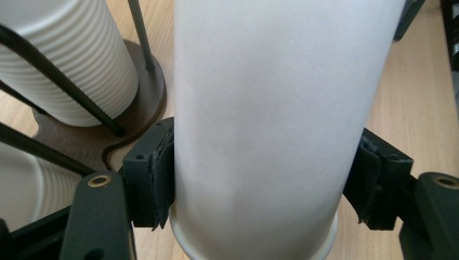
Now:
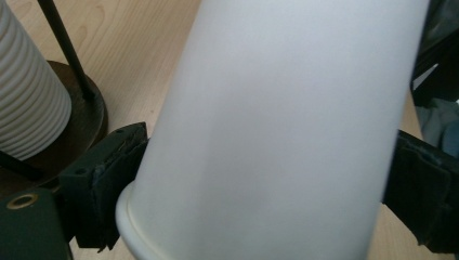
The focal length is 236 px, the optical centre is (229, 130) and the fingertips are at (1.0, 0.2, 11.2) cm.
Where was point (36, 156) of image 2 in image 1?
[117, 117]
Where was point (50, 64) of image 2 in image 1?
[124, 42]
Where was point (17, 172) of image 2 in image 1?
[110, 128]
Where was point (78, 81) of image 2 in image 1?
[143, 55]
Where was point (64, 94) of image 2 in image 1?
[132, 66]
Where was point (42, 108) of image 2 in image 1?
[122, 78]
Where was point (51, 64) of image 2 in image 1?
[125, 42]
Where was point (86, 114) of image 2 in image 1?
[149, 83]
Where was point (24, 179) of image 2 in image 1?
[112, 134]
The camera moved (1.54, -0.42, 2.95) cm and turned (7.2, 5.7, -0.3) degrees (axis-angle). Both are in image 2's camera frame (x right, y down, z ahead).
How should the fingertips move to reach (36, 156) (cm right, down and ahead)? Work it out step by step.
In image 1: (117, 117)
Lens distortion: small
Without the rotation = (117, 117) rotated by (-7.2, -5.7, 0.3) degrees = (87, 146)
Parallax in x = 87 - 36 = 51 px
Pixels from centre = 87 - 229 = -142 px
Depth = (focal length * move right - pixels from centre * move ahead) / parallax = (236 * 1.54 - (-142) * 2.95) / 51 = (363.44 - (-418.9)) / 51 = 782.34 / 51 = 15.3 cm
Right of the camera ~ -12.7 cm
Down from the camera ~ 1.7 cm
Offset = (right, down, depth) - fingertips = (-12.7, 1.7, 15.3) - (1.0, 0.2, 11.2) = (-13.7, 1.5, 4.1) cm
Between the fingers? no
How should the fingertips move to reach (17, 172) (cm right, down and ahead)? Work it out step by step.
In image 1: (110, 128)
Lens distortion: small
Without the rotation = (110, 128) rotated by (-7.2, -5.7, 0.3) degrees = (78, 158)
Parallax in x = 78 - 17 = 61 px
Pixels from centre = 78 - 229 = -151 px
Depth = (focal length * move right - pixels from centre * move ahead) / parallax = (236 * 1.54 - (-151) * 2.95) / 61 = (363.44 - (-445.45)) / 61 = 808.89 / 61 = 13.3 cm
Right of the camera ~ -12.1 cm
Down from the camera ~ 2.4 cm
Offset = (right, down, depth) - fingertips = (-12.1, 2.4, 13.3) - (1.0, 0.2, 11.2) = (-13.1, 2.2, 2.1) cm
Between the fingers? no
